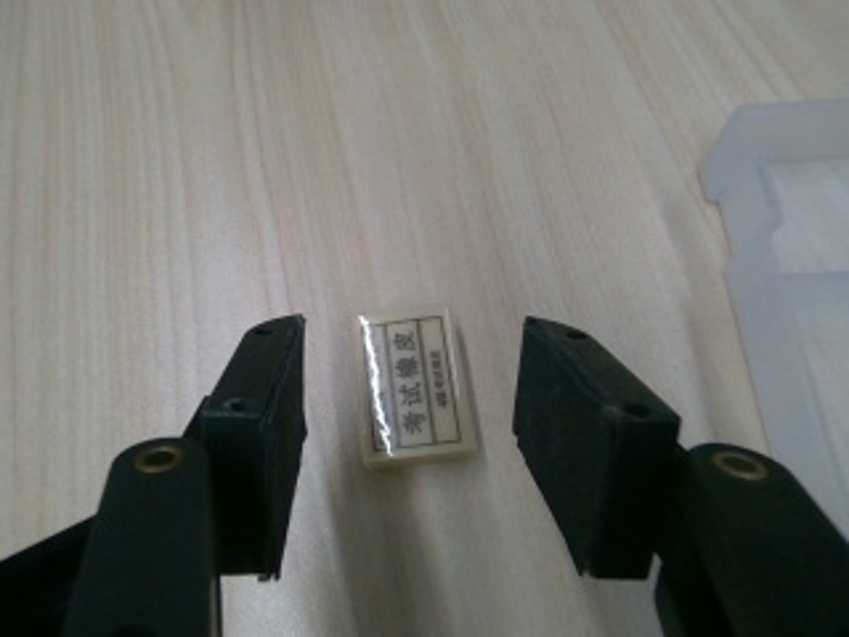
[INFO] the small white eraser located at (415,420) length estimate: 3.1 centimeters.
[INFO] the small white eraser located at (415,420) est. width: 2.0 centimeters.
